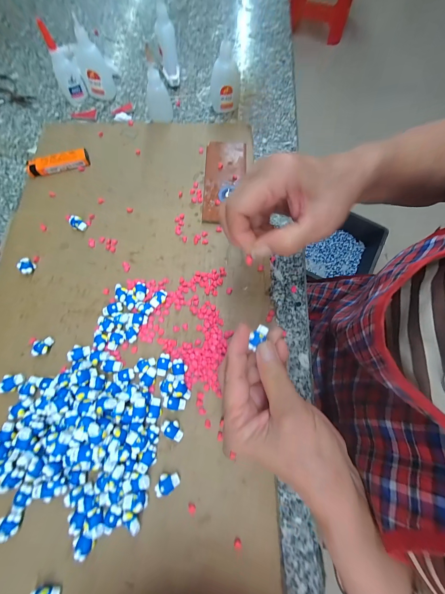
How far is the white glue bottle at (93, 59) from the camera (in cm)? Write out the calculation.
Edge pixels: (72, 12), (110, 101)
Real span ≈ 14.2 cm
Apparent span = √((110 − 72)² + (101 − 12)²) = 97 px
Focal length ≈ 240 px
Depth = focal length × real span / apparent span = 240 × 14.2 / 97 = 35.1 cm
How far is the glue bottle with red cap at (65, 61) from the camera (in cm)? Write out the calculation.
Edge pixels: (40, 19), (73, 105)
Real span ≈ 13.6 cm
Apparent span = √((73 − 40)² + (105 − 19)²) = 92 px
Depth = focal length × real span / apparent span = 240 × 13.6 / 92 = 35.5 cm
